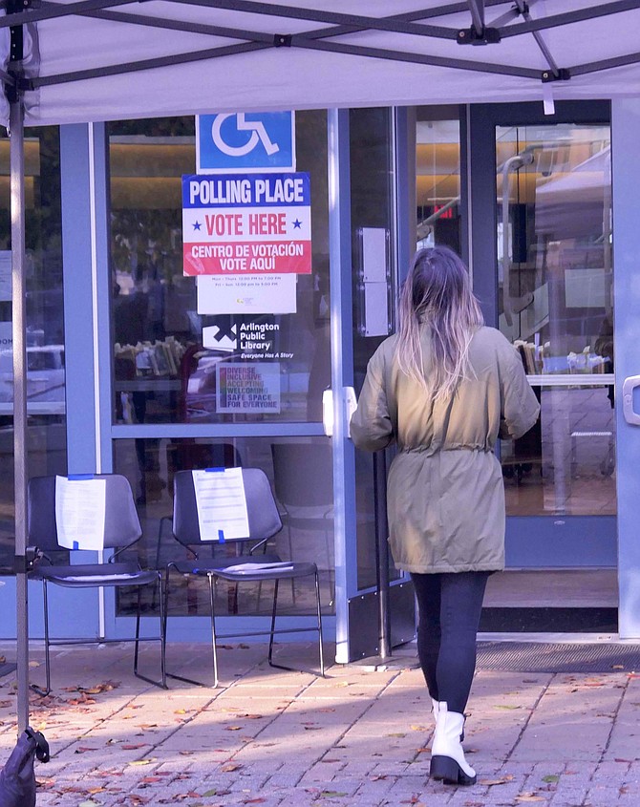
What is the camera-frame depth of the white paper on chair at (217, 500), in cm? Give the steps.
Edges: (214, 469), (223, 542)
Physical span across the line of sight ≈ 33.5 cm
Span in the image = √((223 − 214)² + (542 − 469)²) = 74 px
Focal length ≈ 2660 px
Distance from the camera = focal length × physical span ÷ span in the image = 2660 × 33.5 ÷ 74 = 1204.2 cm
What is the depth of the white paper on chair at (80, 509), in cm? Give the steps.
Edges: (80, 476), (80, 550)
Physical span across the line of sight ≈ 33.9 cm
Span in the image = 550 − 476 = 74 px
Distance from the camera = focal length × physical span ÷ span in the image = 2660 × 33.9 ÷ 74 = 1218.6 cm
